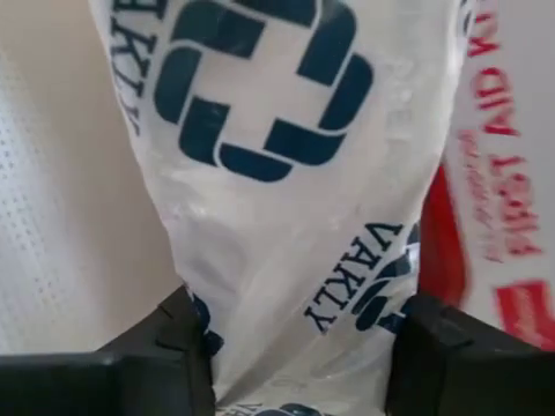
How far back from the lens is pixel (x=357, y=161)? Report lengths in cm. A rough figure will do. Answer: 6cm, roughly.
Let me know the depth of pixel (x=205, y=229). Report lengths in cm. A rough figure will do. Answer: Depth: 7cm.
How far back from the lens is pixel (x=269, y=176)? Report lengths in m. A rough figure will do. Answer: I'd estimate 0.06m.
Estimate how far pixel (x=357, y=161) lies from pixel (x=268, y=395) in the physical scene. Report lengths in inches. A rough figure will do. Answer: Roughly 2in in a straight line.
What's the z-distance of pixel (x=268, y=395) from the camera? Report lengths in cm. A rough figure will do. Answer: Close to 8cm.
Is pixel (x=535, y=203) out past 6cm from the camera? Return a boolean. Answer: true
